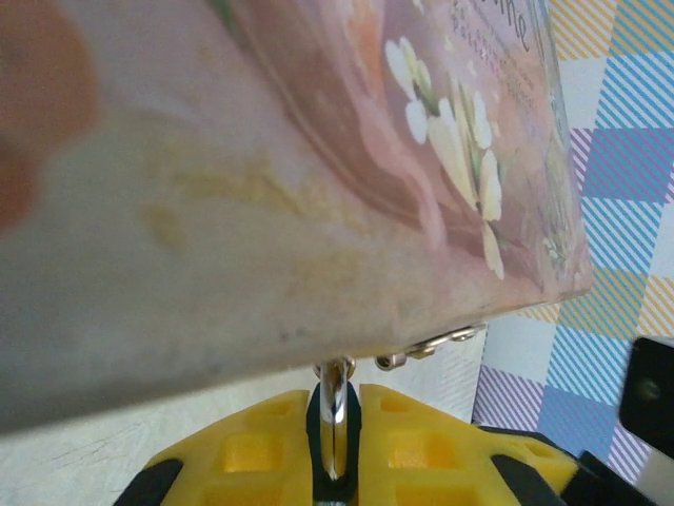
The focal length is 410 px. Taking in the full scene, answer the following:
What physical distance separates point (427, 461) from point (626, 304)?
572 mm

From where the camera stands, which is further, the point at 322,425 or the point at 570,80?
the point at 570,80

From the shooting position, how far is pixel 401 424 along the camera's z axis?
2.86 inches

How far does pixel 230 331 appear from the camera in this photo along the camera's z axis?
54 mm

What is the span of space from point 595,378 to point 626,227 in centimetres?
20.2

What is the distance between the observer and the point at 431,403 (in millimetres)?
441

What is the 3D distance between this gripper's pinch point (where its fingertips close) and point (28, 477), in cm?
12.0

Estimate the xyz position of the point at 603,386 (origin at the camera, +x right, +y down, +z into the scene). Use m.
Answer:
(0.358, 0.173, 0.536)

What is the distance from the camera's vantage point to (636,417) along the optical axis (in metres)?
0.17

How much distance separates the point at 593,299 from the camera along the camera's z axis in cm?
53.9

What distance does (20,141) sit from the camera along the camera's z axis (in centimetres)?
4.3

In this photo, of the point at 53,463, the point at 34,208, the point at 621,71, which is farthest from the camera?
the point at 621,71

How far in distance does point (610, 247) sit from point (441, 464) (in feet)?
1.86

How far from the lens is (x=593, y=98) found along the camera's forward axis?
0.53 metres

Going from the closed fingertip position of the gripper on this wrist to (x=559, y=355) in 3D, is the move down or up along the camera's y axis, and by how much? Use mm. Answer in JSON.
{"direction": "down", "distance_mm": 105}

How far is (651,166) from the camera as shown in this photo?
19.57 inches

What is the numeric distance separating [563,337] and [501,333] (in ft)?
0.27

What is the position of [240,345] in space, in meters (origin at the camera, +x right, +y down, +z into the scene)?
(-0.012, 0.012, 0.054)

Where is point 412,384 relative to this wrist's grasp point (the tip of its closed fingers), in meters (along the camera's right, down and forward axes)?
(0.076, 0.087, 0.295)

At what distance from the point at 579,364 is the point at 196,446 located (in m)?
0.61

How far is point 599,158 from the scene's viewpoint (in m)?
0.53

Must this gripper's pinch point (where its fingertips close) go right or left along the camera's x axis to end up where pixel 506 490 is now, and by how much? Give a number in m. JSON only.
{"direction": "right", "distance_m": 0.023}

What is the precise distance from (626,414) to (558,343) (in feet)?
1.43

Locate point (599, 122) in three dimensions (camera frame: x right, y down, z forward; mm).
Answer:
(346, -169, 526)

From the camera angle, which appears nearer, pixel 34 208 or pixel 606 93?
pixel 34 208

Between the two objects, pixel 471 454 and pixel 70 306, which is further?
pixel 471 454

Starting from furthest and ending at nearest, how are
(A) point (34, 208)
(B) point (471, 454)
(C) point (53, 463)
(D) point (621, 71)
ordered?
1. (D) point (621, 71)
2. (C) point (53, 463)
3. (B) point (471, 454)
4. (A) point (34, 208)
